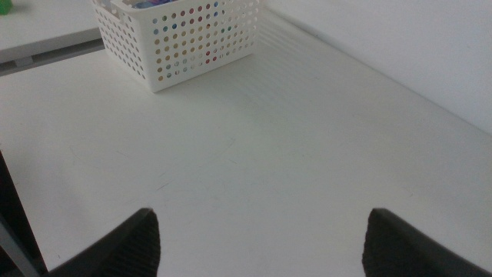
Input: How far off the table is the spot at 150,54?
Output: 8.2cm
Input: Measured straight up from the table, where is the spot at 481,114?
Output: 2.5cm
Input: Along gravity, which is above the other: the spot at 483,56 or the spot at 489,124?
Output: the spot at 483,56
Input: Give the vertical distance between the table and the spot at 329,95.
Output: 0.0cm
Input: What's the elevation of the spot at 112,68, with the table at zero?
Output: 0.0cm
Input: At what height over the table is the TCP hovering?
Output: 24.6cm
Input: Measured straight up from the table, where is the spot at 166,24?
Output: 12.4cm
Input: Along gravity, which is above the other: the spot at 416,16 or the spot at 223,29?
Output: the spot at 416,16
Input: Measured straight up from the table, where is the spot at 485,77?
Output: 8.1cm
